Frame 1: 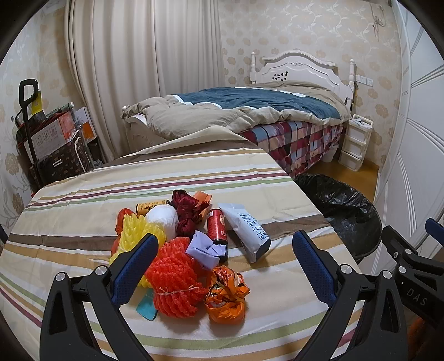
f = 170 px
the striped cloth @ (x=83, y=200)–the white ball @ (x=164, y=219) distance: 25.5 cm
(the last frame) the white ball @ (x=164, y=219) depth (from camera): 18.4 cm
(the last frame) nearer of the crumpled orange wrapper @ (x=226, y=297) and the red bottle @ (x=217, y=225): the crumpled orange wrapper
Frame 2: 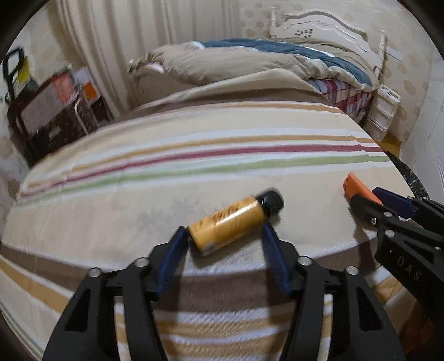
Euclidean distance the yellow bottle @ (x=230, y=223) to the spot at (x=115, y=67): 184.1 cm
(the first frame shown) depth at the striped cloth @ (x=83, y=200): 27.8 cm
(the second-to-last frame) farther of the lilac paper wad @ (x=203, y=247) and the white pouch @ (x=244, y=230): the white pouch
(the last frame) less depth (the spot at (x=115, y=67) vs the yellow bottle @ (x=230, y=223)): the yellow bottle @ (x=230, y=223)
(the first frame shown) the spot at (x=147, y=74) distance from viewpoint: 148.8 cm
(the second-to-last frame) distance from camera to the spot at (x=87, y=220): 23.1 cm
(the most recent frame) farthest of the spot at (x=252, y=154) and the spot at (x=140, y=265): the spot at (x=252, y=154)
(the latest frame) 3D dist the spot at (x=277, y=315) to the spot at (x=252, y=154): 14.7 cm
